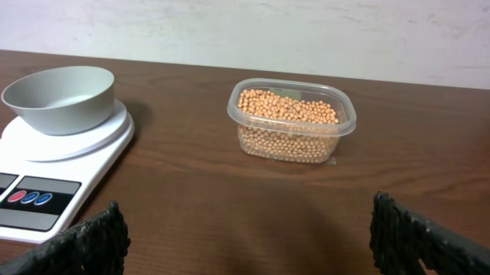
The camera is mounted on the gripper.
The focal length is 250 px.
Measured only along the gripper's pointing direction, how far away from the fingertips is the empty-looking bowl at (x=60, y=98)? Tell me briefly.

26.9 cm in the pointing direction.

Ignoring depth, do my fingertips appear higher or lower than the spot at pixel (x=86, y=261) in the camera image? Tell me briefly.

In the camera image, the fingertips appear higher than the spot at pixel (x=86, y=261).

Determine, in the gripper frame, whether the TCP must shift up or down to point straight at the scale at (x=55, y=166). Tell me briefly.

You'd move down.

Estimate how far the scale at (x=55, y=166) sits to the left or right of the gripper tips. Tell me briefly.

From here, 21.5 cm to the left.

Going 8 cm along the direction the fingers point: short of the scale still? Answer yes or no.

yes

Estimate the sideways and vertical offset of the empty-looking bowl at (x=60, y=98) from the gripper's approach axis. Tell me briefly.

It's 26.3 cm to the left and 2.6 cm down.

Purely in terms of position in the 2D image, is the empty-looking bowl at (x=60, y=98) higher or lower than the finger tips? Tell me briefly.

In the 2D image, the empty-looking bowl at (x=60, y=98) appears higher than the finger tips.

